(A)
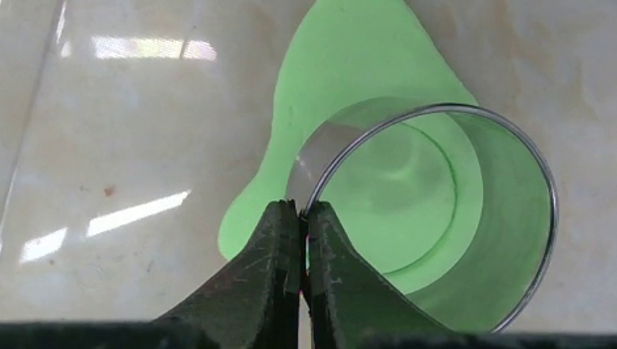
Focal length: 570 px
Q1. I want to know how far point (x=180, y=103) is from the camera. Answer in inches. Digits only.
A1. 8.4

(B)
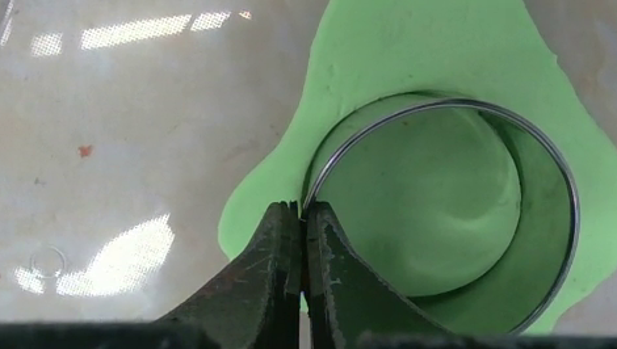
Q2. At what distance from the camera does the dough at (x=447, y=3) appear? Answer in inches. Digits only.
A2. 6.1

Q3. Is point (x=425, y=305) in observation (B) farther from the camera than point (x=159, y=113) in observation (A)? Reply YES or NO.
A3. NO.

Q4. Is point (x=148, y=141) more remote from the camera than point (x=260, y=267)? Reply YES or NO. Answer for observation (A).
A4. YES.

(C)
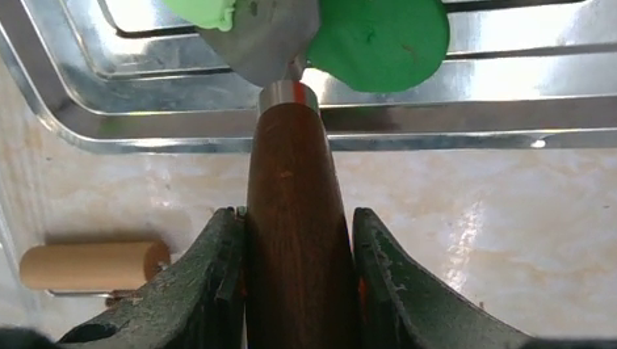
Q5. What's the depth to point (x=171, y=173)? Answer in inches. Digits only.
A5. 13.2

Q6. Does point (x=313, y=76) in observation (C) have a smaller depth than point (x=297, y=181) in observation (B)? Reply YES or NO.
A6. NO.

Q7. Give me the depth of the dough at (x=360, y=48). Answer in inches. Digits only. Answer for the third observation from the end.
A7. 8.2

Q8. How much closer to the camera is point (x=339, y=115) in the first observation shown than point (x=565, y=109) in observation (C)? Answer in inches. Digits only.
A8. 1.5

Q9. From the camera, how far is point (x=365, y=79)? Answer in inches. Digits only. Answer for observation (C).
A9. 10.1

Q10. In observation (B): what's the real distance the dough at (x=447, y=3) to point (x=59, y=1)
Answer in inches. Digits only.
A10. 4.3

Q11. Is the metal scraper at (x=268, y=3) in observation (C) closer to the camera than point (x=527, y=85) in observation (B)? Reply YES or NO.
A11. NO.

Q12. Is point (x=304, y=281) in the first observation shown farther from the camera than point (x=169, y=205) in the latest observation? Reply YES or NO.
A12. NO.

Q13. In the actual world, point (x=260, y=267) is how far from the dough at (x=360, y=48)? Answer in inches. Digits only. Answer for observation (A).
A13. 5.0

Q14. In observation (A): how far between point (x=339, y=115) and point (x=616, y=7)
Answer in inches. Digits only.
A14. 4.7

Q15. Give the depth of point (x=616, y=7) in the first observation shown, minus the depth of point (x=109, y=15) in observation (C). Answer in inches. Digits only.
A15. -2.1

